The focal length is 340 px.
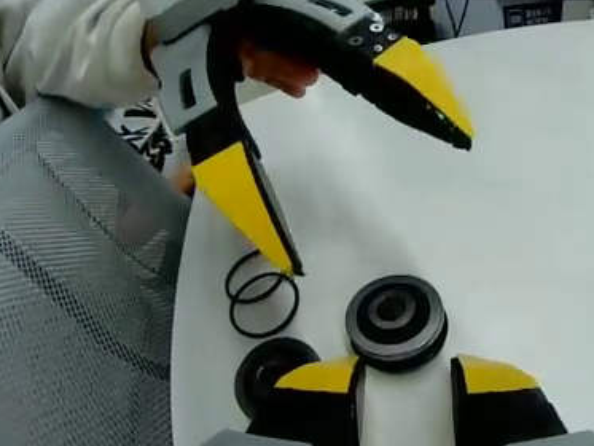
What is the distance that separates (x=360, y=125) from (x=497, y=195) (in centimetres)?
18.3

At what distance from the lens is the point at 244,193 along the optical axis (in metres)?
0.108

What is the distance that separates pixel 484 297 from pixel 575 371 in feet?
0.188

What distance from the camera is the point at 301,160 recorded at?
31.4cm

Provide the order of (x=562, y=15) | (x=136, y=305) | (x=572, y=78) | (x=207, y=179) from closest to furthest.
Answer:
1. (x=207, y=179)
2. (x=136, y=305)
3. (x=572, y=78)
4. (x=562, y=15)

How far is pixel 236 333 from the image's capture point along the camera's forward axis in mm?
182

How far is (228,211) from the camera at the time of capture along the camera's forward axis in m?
0.109

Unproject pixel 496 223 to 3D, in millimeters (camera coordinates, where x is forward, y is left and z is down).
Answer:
(166, -111, 2)

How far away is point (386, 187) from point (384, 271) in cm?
7.9

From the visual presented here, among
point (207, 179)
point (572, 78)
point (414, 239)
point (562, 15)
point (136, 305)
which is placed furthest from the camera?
point (562, 15)

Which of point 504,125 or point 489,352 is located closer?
point 489,352

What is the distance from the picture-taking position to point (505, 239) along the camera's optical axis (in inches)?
6.14

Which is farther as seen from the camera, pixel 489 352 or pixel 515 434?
pixel 489 352

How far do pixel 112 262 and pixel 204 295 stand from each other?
8.8 centimetres

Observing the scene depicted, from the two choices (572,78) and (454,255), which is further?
(572,78)

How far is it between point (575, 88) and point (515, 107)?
99 millimetres

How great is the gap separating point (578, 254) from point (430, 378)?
10.0 centimetres

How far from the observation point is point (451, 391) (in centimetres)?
11.0

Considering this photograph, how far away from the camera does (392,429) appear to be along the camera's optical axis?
111mm

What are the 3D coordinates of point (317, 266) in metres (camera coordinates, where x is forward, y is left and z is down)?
(0.198, -0.012, 0.026)

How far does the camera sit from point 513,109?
10.15 inches

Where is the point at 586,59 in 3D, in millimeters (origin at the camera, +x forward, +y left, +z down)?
(305, -394, -237)

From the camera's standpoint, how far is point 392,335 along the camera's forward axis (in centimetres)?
12.4
